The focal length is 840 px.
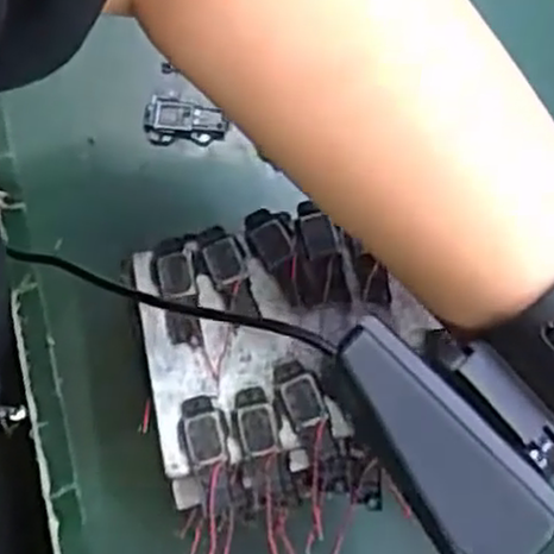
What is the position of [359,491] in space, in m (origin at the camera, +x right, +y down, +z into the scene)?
(0.029, 0.073, 0.311)

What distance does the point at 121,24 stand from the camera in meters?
0.38

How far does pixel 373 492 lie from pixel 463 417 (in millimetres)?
96

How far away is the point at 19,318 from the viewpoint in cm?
37.2

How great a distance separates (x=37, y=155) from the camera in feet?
1.28

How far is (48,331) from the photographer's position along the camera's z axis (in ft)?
1.21

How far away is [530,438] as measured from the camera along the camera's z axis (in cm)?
22.3

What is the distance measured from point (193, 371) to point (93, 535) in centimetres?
9.2

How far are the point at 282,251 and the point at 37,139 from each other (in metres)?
0.14

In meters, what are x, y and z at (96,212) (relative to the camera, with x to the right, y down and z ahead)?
(-0.082, -0.031, 0.387)

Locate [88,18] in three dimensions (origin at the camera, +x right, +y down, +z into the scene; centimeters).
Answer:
(-4.7, -6.5, 20.5)

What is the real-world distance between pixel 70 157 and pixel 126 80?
0.04 metres

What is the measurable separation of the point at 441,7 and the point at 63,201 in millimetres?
227

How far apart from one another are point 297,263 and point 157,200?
0.10 m

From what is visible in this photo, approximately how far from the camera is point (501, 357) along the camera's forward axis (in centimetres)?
22.6

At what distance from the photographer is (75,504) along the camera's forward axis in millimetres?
359

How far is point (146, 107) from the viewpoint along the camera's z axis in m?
0.39

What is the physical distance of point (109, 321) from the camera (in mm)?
379
